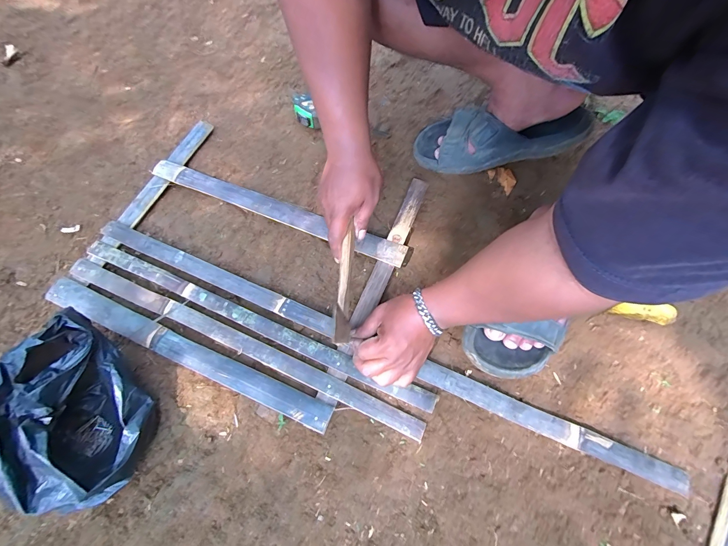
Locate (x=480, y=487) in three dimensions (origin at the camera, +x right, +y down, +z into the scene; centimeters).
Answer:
(14.7, 27.1, 40.5)

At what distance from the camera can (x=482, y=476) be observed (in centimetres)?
41.1

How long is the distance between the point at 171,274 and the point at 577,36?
1.791 ft

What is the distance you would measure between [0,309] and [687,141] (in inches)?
31.26

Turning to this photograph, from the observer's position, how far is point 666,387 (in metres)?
0.446

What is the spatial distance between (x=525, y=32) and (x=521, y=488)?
18.72 inches

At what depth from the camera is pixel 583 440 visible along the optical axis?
0.410 m

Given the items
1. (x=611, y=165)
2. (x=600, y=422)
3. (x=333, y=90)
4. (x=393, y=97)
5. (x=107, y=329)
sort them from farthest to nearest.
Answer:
(x=393, y=97) > (x=107, y=329) > (x=600, y=422) > (x=333, y=90) > (x=611, y=165)

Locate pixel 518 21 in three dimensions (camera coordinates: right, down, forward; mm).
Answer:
(87, -142, 181)

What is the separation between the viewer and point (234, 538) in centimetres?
39.2

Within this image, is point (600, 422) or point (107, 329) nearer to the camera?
point (600, 422)

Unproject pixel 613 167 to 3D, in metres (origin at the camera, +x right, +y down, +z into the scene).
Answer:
(0.131, -0.055, 0.168)

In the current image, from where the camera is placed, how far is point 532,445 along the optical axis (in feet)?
1.380

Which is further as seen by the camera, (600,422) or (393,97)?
(393,97)

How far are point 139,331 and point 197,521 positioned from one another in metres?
0.262

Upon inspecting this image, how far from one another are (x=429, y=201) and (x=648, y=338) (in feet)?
1.277

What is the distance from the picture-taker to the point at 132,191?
0.593 meters

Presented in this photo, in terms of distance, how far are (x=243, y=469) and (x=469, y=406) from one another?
0.314 meters

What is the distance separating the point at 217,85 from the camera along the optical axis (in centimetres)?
69.8

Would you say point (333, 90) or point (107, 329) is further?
point (107, 329)

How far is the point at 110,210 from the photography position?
57.5 cm

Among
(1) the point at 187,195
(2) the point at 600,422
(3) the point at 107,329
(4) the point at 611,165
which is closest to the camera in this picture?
(4) the point at 611,165

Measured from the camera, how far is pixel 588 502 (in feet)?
1.303
